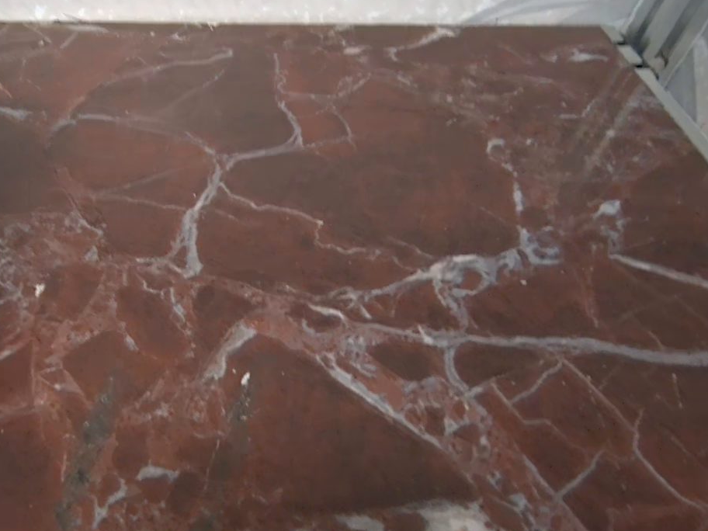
Quick one: depth of the surface at (x=617, y=415)? A rough figure will do. Tell me briefly. -> Approximately 23 centimeters.
Quick one: depth of the surface at (x=83, y=175)? A rough figure will do. Tell me briefly. -> Approximately 26 centimeters.
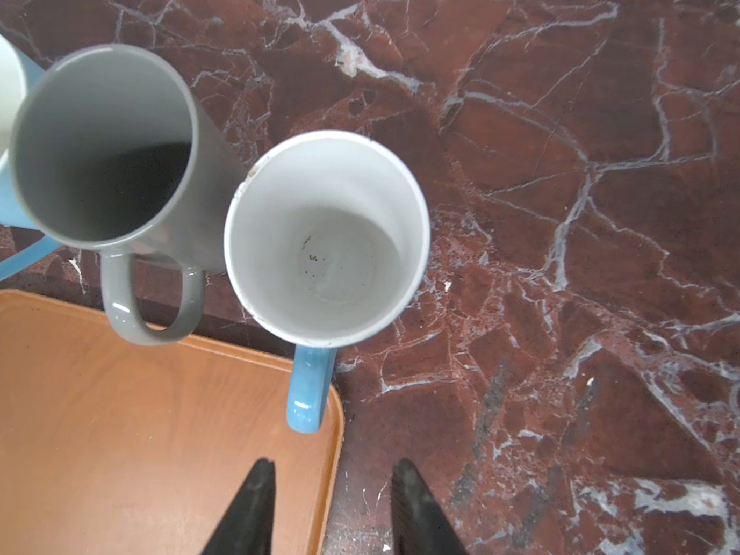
Quick one: depth of the surface at (x=667, y=203)? A rough figure will do. Tell me briefly. -> Approximately 26 centimeters.
Quick one: depth of the surface at (x=165, y=283)? A rough figure will do. Tell me briefly. -> Approximately 24 centimeters.
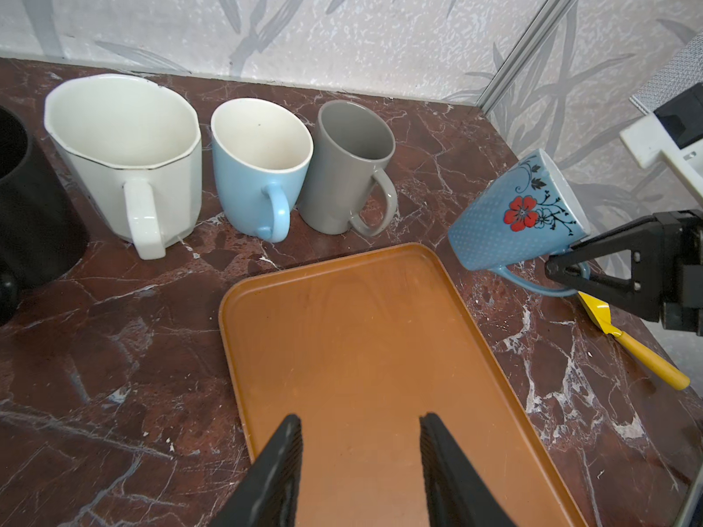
Quick one: depth of the surface at (x=42, y=442)? A rough figure will do. Tell me briefly. -> Approximately 20 centimeters.
Quick one: depth of the surface at (x=53, y=200)? A rough figure will do. Tell me briefly. -> Approximately 21 centimeters.
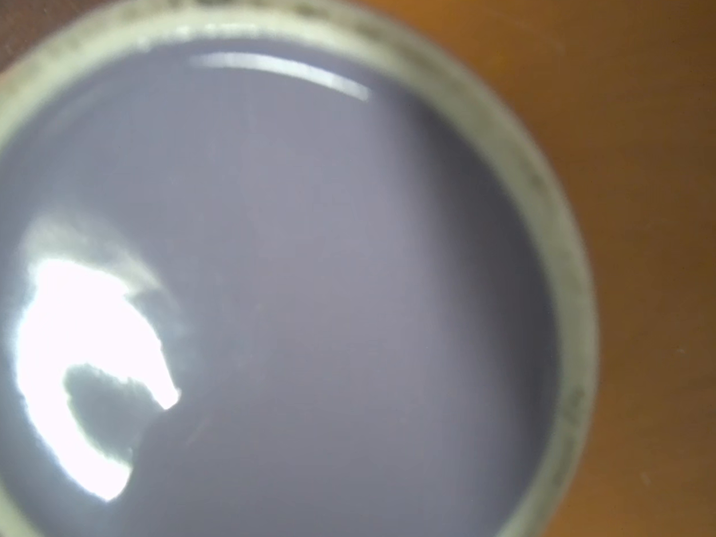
Quick one: depth of the surface at (x=649, y=157)? A rough figure will do. Tell me briefly. -> Approximately 13 centimeters.
Quick one: depth of the surface at (x=713, y=182)? A rough figure will do. Tell me briefly. -> Approximately 13 centimeters.
